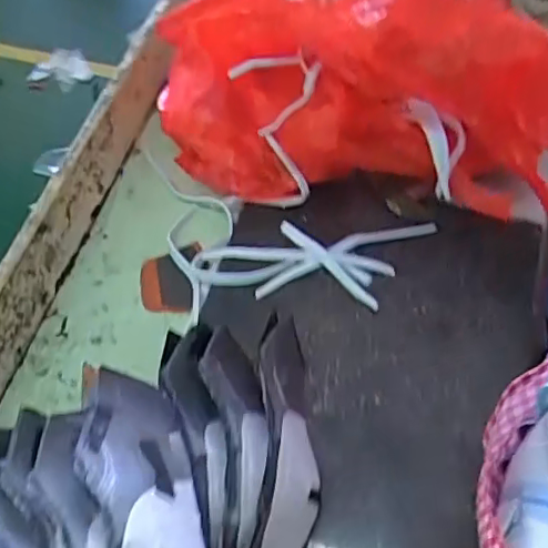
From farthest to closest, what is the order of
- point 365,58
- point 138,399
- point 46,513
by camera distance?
1. point 365,58
2. point 138,399
3. point 46,513

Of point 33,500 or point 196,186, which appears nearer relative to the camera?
point 33,500

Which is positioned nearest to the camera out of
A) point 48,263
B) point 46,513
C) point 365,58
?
point 46,513

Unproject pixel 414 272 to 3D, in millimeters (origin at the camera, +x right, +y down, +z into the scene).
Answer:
(152, -1, 723)

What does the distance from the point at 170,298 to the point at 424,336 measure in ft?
0.925

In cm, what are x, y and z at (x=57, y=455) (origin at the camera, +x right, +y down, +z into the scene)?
(-17.9, 15.0, 54.4)

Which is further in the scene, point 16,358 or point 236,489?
point 16,358

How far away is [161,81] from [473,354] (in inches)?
21.36

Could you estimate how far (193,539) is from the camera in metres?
0.479

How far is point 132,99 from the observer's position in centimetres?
83.9

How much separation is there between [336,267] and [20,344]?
1.148 ft

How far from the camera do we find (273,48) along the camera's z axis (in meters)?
0.766

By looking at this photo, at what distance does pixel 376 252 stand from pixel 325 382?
0.166 metres

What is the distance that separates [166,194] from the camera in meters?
0.820

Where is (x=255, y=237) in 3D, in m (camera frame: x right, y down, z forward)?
(-0.020, -0.040, 0.755)

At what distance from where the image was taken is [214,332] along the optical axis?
0.641m

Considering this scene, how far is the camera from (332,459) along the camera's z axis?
622 mm

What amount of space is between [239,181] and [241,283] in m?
0.121

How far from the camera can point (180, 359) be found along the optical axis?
0.609m

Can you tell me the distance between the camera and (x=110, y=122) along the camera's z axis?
0.809 metres

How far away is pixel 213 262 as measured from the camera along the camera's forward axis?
2.446 feet

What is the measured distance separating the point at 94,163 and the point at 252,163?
0.189 m

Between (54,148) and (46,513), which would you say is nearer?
(46,513)
